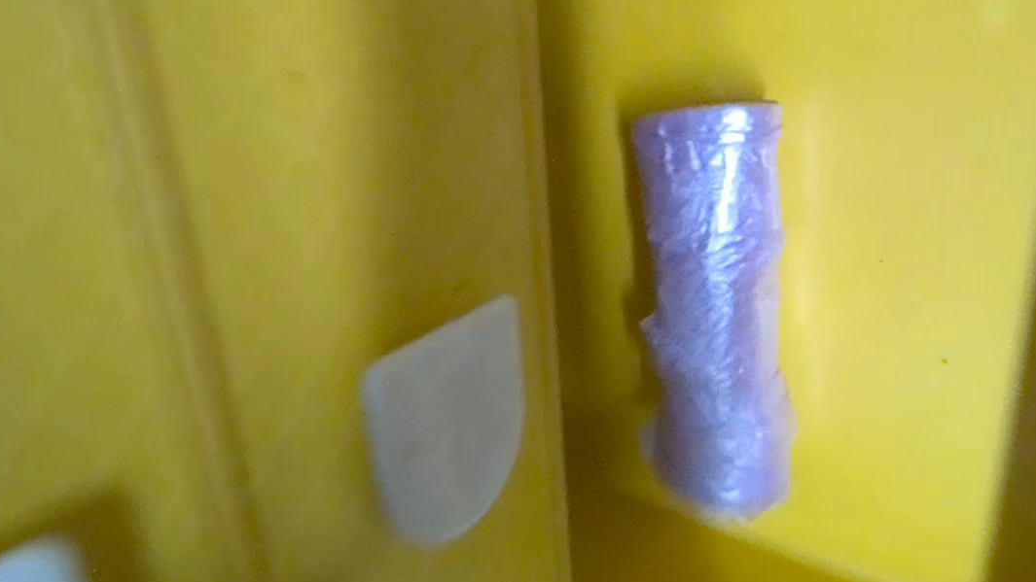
Query: Give me the longest visible dimension of the purple roll at (719, 438). Tell me briefly.
Result: Roughly 9.8 cm at its longest.
Query: Estimate the camera's range to the purple roll at (719, 438). Answer in a sentence.
Result: I'd estimate 16.7 cm.
Query: How wide is the purple roll at (719, 438) where the fingers would close on it? Answer in a sentence.
Result: I'd say 3.0 cm.
